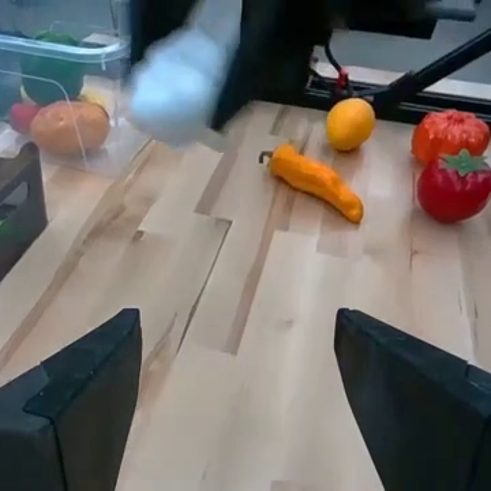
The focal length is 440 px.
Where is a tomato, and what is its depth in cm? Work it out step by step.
Pixel: (458, 179)
Endpoints: (435, 160), (475, 213)
Size in the image = √((475 - 435)² + (213 - 160)²) = 66 px
Real size ≈ 6.5 cm
Distance from the camera = focal length × real size / size in the image = 440 × 6.5 / 66 = 43.3 cm
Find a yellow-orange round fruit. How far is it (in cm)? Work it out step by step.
Pixel: (352, 115)
Endpoints: (350, 98), (350, 150)
Size in the image = 150 - 98 = 52 px
Real size ≈ 6.2 cm
Distance from the camera = focal length × real size / size in the image = 440 × 6.2 / 52 = 52.5 cm
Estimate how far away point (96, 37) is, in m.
0.563
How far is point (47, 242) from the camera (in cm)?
42.9
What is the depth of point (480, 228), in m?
0.452
